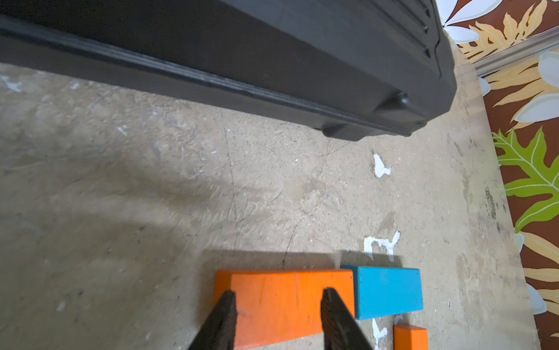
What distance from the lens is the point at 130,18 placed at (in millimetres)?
65

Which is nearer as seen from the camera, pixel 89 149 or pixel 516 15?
pixel 89 149

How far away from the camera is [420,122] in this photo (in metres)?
0.184

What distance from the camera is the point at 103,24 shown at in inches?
2.58

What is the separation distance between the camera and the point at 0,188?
84 mm

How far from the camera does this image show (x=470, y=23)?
1.832 feet

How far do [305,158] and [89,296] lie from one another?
5.11 inches

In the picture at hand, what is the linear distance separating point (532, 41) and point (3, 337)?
0.952 metres

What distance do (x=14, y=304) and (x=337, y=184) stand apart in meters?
0.173

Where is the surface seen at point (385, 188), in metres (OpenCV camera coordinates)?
(0.100, 0.011, 0.240)

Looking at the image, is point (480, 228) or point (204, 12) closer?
point (204, 12)

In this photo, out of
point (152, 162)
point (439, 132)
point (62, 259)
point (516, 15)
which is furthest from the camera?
point (516, 15)

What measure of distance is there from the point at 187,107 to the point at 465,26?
710 millimetres

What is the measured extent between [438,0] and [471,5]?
81 millimetres

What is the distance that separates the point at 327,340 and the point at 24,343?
0.095 metres

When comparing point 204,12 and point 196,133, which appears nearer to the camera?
point 204,12

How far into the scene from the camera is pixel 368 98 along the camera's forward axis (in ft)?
0.436

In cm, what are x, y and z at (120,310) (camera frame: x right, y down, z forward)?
(-6.0, 4.7, 10.0)

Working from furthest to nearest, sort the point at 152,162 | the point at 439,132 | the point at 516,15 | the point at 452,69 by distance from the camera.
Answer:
the point at 516,15 > the point at 439,132 > the point at 452,69 > the point at 152,162

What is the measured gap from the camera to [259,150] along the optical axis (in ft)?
0.504

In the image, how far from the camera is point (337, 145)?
0.672ft

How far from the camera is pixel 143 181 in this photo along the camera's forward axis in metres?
0.111

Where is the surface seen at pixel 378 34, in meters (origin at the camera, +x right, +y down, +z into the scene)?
(0.043, -0.058, 0.108)
